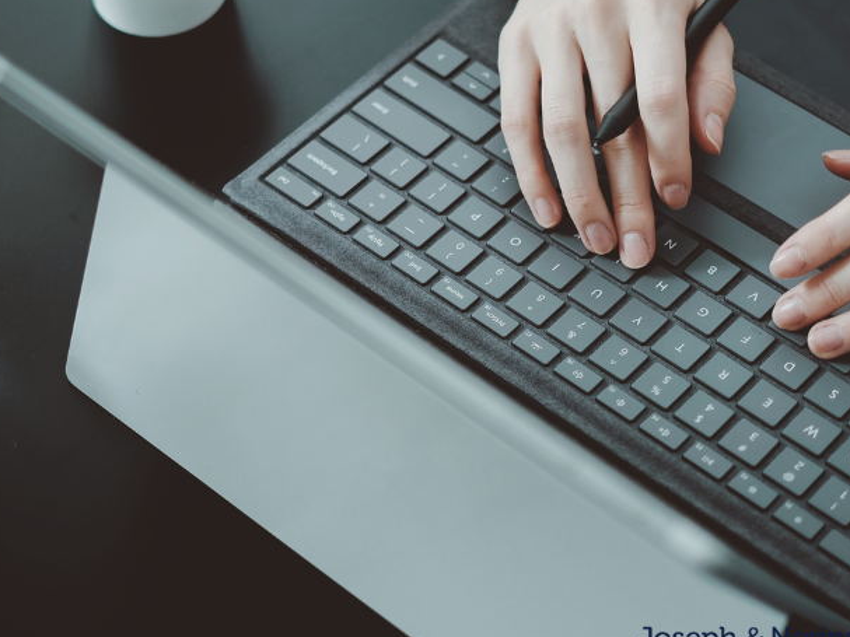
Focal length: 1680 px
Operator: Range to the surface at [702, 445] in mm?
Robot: I'd estimate 547 mm.
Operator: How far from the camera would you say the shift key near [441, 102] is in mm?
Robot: It's about 627 mm away.
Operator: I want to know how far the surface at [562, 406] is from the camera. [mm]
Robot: Close to 555 mm.
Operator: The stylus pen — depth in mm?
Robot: Close to 634 mm.
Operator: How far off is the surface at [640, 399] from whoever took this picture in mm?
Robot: The camera is 557 mm from the surface at [640, 399].
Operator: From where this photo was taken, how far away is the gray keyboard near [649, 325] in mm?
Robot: Roughly 571 mm.
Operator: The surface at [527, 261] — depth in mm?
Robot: Looks like 588 mm.
